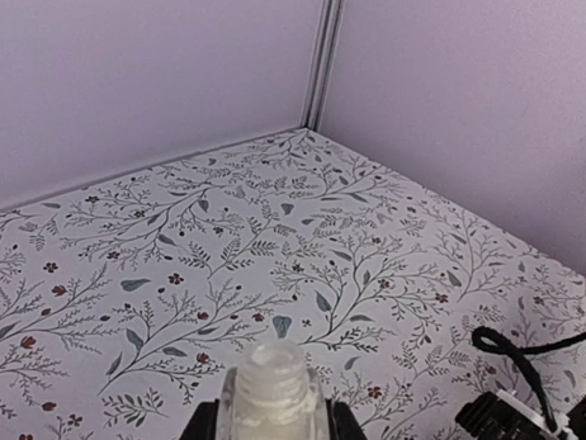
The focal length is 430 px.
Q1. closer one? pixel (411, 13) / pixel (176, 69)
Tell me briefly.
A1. That would be pixel (176, 69).

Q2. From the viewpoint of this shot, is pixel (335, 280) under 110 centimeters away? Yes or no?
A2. Yes

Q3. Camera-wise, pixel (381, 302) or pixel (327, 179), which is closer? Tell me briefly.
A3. Closer: pixel (381, 302)

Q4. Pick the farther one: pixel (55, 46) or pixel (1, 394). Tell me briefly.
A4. It would be pixel (55, 46).

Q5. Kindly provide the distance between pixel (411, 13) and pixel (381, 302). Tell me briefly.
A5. Close to 54.7 centimeters.

